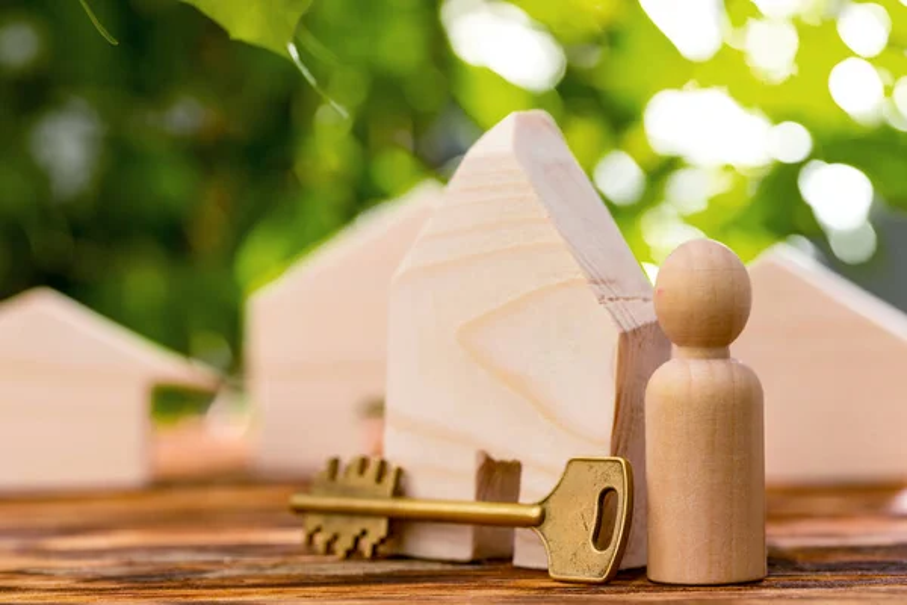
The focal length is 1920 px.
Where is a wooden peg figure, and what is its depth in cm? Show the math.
Position in the image: (703, 427)
Endpoints: (700, 239), (706, 581)
Apparent span = √((706 - 700)² + (581 - 239)²) = 342 px
True span ≈ 6.3 cm
Distance from the camera = focal length × true span / apparent span = 1920 × 6.3 / 342 = 35.4 cm
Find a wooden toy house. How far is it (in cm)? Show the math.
Position in the image: (517, 339)
Endpoints: (495, 552), (540, 112)
Apparent span = √((540 - 495)² + (552 - 112)²) = 442 px
True span ≈ 8.9 cm
Distance from the camera = focal length × true span / apparent span = 1920 × 8.9 / 442 = 38.7 cm
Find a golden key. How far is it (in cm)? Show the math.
Position in the image: (554, 518)
Endpoints: (290, 505), (629, 521)
Apparent span = √((629 - 290)² + (521 - 505)²) = 339 px
True span ≈ 6.5 cm
Distance from the camera = focal length × true span / apparent span = 1920 × 6.5 / 339 = 36.8 cm
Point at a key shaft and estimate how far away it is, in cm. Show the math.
Position in the image: (424, 508)
Endpoints: (290, 502), (541, 518)
Apparent span = √((541 - 290)² + (518 - 502)²) = 252 px
True span ≈ 5.0 cm
Distance from the camera = focal length × true span / apparent span = 1920 × 5.0 / 252 = 38.1 cm
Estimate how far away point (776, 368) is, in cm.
57.2
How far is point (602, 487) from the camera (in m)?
0.358
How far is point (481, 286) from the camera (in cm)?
38.6
